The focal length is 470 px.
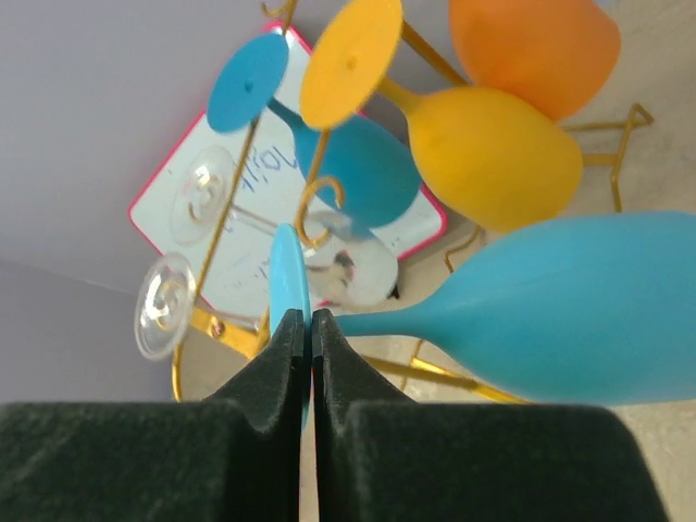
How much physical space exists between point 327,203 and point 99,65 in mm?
361

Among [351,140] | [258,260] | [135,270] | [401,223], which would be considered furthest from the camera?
[135,270]

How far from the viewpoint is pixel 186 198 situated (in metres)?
0.317

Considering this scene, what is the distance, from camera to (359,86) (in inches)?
8.93

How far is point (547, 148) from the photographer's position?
0.296m

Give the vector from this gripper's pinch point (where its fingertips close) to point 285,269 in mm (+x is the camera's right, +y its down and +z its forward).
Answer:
(-10, -15, 20)

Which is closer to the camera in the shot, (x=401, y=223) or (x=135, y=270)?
(x=401, y=223)

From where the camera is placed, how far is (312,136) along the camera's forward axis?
342mm

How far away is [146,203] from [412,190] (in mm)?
462

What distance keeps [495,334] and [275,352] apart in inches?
3.75

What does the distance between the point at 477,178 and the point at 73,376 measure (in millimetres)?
905

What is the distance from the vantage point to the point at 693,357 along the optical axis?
0.170m

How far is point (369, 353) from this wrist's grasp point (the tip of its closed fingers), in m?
0.486

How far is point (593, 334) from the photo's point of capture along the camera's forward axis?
16.3cm

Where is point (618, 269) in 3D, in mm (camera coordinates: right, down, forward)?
(92, 3, 168)

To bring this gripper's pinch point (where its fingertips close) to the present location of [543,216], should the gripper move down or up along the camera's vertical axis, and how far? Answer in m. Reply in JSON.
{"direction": "up", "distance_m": 0.046}

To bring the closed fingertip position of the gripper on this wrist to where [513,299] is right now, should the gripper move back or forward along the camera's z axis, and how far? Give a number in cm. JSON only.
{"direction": "forward", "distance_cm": 1.9}

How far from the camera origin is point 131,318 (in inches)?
40.31

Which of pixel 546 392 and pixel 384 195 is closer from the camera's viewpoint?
pixel 546 392

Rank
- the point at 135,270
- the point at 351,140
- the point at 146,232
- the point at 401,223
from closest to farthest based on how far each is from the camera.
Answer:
the point at 351,140, the point at 401,223, the point at 146,232, the point at 135,270

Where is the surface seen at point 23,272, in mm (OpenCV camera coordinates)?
(-652, 23, 895)

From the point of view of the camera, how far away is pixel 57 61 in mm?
524

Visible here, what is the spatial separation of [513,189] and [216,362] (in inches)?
28.25

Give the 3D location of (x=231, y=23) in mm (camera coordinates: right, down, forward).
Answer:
(-128, -259, 508)

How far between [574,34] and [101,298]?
39.24 inches

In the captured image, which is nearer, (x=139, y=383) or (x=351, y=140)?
(x=351, y=140)

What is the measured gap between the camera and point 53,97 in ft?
1.852
